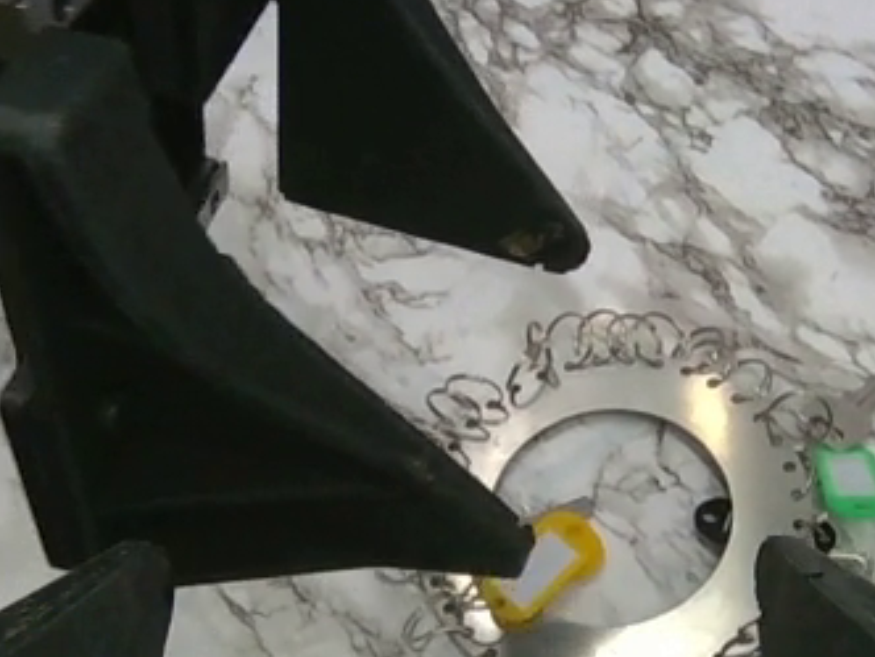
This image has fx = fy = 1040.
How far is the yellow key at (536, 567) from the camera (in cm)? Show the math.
Physical size: about 4.7 cm
Edge pixels: (489, 603), (592, 525)
Size in pixels = sqrt((592 - 489)^2 + (603 - 525)^2) = 129 px
Depth = focal length * physical size / size in pixels = 1040 * 4.7 / 129 = 37.9 cm
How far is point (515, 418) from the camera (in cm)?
40.0
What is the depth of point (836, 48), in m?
0.477
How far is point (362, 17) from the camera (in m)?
0.217
